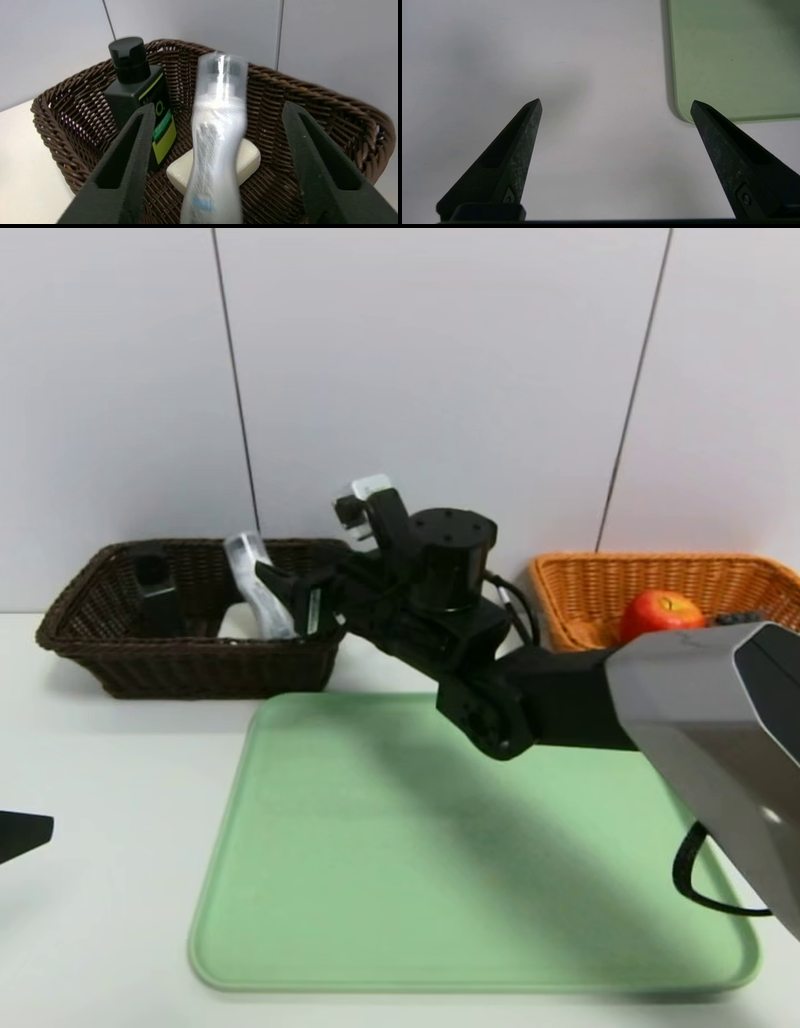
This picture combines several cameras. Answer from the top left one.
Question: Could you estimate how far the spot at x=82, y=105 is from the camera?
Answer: Close to 30.1 cm.

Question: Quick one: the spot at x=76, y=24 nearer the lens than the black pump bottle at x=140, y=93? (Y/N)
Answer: N.

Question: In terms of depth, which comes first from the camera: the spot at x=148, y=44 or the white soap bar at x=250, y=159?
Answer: Should be the white soap bar at x=250, y=159.

